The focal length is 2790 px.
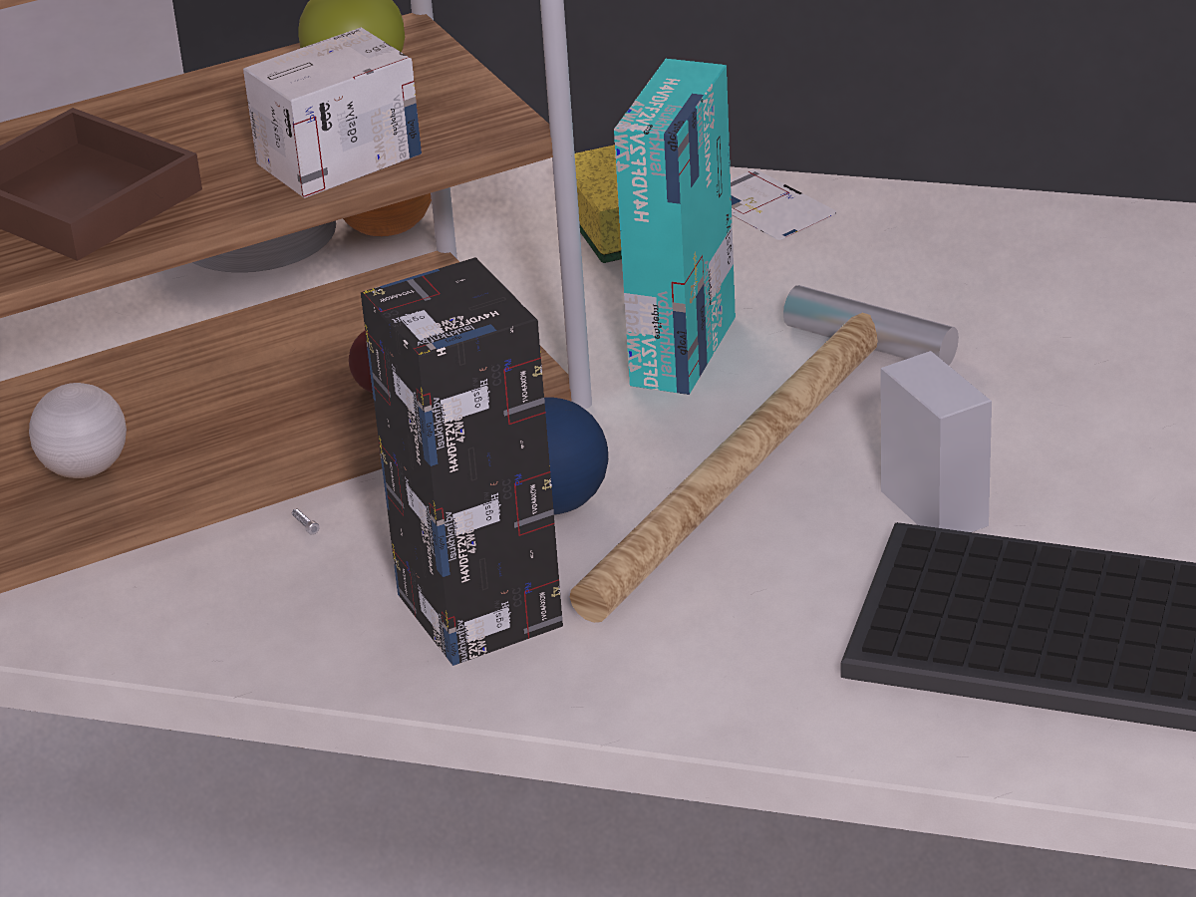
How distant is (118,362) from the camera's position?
1772mm

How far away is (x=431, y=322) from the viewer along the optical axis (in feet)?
4.69

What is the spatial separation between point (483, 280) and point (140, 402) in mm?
356

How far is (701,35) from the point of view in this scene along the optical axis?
7.093 ft

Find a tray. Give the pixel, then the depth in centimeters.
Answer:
(89, 182), 159.9 centimeters

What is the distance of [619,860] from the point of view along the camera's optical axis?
2354mm

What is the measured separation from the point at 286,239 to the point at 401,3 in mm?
405

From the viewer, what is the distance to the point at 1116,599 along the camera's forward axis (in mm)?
1504

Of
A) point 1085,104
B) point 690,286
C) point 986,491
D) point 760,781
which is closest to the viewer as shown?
point 760,781

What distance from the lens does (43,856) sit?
7.874 feet

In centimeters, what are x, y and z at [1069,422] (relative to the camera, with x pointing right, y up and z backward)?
(28.3, 1.6, -167.7)

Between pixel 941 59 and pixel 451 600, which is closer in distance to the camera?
pixel 451 600

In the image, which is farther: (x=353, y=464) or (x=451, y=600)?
(x=353, y=464)

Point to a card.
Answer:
[773,205]

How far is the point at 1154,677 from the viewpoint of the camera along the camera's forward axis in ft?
4.75

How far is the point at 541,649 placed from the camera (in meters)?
1.52

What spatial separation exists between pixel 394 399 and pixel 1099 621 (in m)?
0.39

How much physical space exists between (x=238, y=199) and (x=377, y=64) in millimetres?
109

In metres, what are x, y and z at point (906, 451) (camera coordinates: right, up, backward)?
(0.175, -0.002, -1.583)
